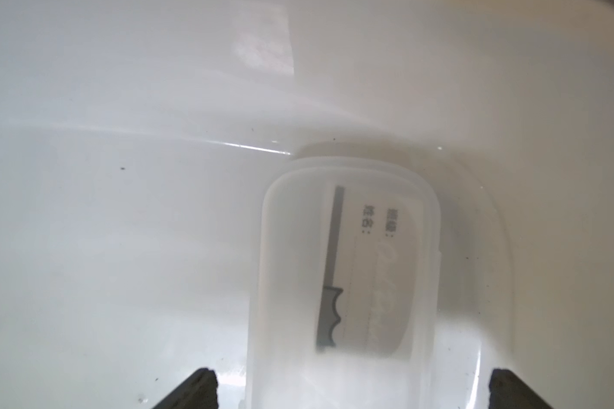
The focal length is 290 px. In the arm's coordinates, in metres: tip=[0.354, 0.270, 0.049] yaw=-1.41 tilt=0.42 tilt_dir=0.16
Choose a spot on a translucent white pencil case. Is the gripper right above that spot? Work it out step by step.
Translucent white pencil case: pixel (342, 317)
Spot straight below the gripper: (344, 346)
Offset right in the picture ≈ -0.001 m
Offset up in the picture ≈ 0.012 m
Picture right, in the arm's axes = (cos(yaw), sin(yaw)) = (cos(-1.41), sin(-1.41)) = (0.160, -0.987)
Picture up, in the arm's axes = (-sin(yaw), cos(yaw)) = (0.987, 0.160)
Move = offset right × picture right + offset up × picture up = -0.001 × (0.160, -0.987) + 0.012 × (0.987, 0.160) = (0.012, 0.003) m
Goal = tip + move = (0.354, 0.270) + (0.012, 0.003) = (0.366, 0.273) m
Length of the move = √(0.012² + 0.003²) = 0.012 m
Lined up (within 0.02 m)? 0.012 < 0.02, so yes
